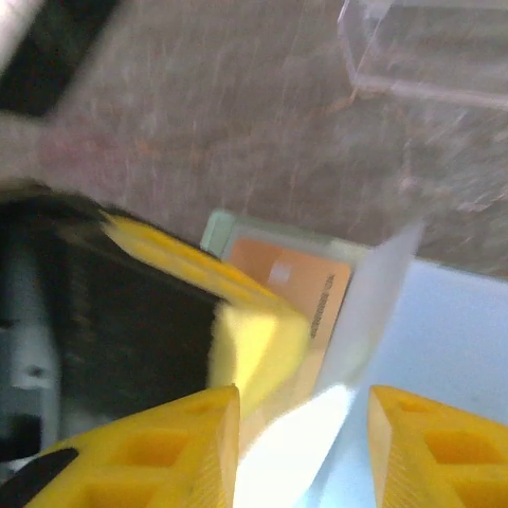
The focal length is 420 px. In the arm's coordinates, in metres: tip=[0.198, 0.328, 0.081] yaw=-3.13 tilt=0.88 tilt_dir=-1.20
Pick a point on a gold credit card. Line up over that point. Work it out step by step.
Gold credit card: pixel (312, 283)
Going straight down, the gripper lands at: (373, 405)
Offset right in the picture ≈ -0.018 m
Offset up in the picture ≈ 0.044 m
Picture right, in the arm's axes = (cos(yaw), sin(yaw)) = (cos(-3.13), sin(-3.13)) = (-1.000, -0.012)
Picture up, in the arm's axes = (-sin(yaw), cos(yaw)) = (0.012, -1.000)
Move = offset right × picture right + offset up × picture up = -0.018 × (-1.000, -0.012) + 0.044 × (0.012, -1.000) = (0.019, -0.044) m
New position = tip + move = (0.198, 0.328) + (0.019, -0.044) = (0.217, 0.284) m
Distance to move = √(0.019² + (-0.044)²) = 0.048 m
Lined up already (within 0.02 m)? 0.048 ≥ 0.02, so no
